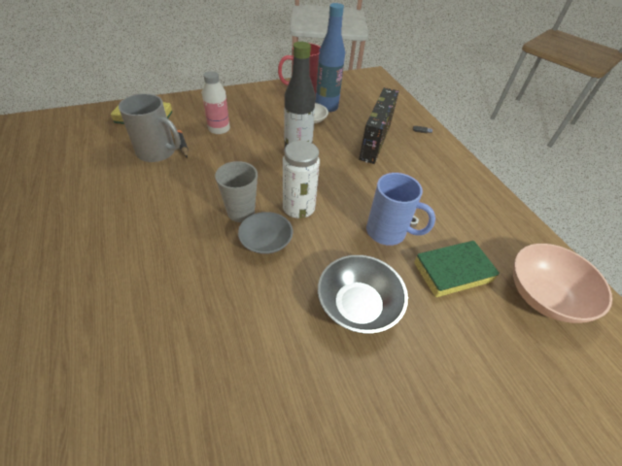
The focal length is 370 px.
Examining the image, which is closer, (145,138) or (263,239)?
(263,239)

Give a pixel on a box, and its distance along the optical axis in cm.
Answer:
(378,125), 74.1 cm

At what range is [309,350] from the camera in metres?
0.521

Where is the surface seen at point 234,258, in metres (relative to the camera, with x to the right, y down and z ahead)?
(-0.128, 0.043, 0.618)

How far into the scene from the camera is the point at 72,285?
0.566m

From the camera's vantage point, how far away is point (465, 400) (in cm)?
49.0

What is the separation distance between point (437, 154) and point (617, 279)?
1.349 m

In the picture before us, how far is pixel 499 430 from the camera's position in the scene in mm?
468

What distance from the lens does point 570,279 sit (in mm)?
614

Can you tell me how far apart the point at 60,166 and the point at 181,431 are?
587mm

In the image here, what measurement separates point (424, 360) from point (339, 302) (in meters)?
0.145

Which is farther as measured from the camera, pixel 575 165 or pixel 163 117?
pixel 575 165

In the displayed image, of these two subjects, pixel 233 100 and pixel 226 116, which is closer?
pixel 226 116

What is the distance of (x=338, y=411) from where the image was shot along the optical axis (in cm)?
47.2

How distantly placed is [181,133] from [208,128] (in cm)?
6.5

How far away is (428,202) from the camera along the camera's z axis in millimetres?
735

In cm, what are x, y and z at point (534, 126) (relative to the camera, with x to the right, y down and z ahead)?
(143.2, -68.3, 237.1)

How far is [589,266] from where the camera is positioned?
0.595 metres

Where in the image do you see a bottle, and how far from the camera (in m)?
(331, 61), 0.832 m

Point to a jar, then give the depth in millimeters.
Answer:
(299,179), 607 millimeters
